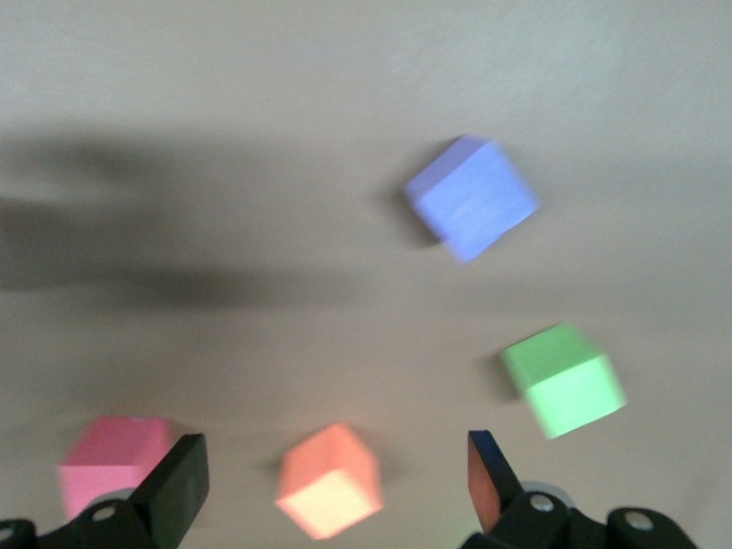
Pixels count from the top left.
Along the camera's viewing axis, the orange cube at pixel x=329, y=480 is 366 mm out.
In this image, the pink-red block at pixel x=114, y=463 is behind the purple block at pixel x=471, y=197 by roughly 52 mm.
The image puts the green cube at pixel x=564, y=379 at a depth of 345 mm.
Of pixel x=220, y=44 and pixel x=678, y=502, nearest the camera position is pixel x=220, y=44.
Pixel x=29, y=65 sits 296 mm from the camera.
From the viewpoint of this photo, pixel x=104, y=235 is 339 mm away.
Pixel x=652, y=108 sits 331 mm from the camera.
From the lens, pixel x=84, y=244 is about 340 mm away.
